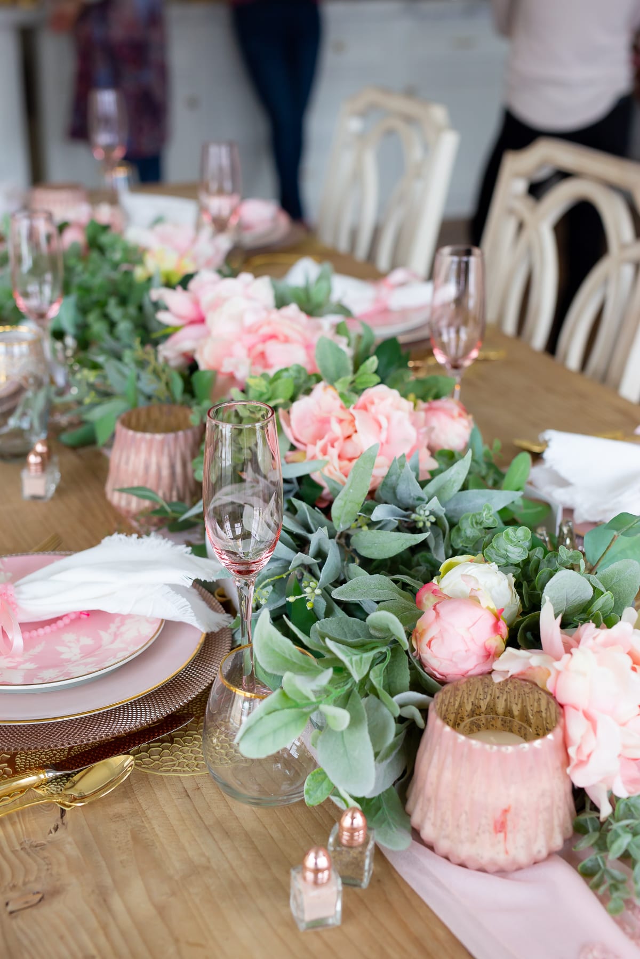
The pink mercury glass votive holder at (492, 776) sits 0.88 m from the camera.
The distance of the copper pepper shaker at (316, 892) from the pink champagne flute at (243, 500) is about 0.25 m.
The estimated distance from the white fringed napkin at (366, 292) to the pink mercury glass votive holder at (492, 776) is 1.03 m.
The range from the camera to the copper pepper shaker at (316, 892) is 0.89 m.
The range from the camera to the pink champagne flute at (243, 500) is 0.99 m.
The depth of the spot at pixel (415, 522) is 1.12 m.
